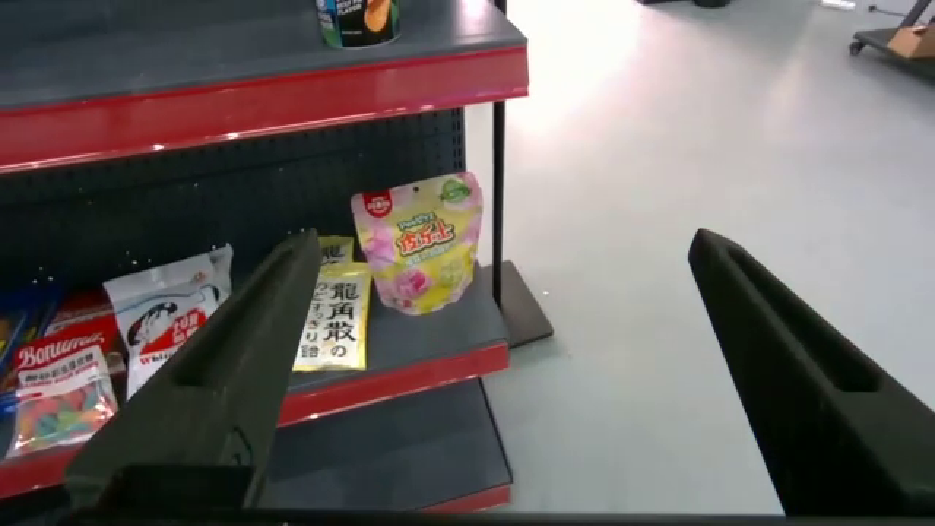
From the viewpoint of this photo, the snack bags is 65 centimeters away.
To fit around the snack bags, the fingers should spread 16 centimeters.
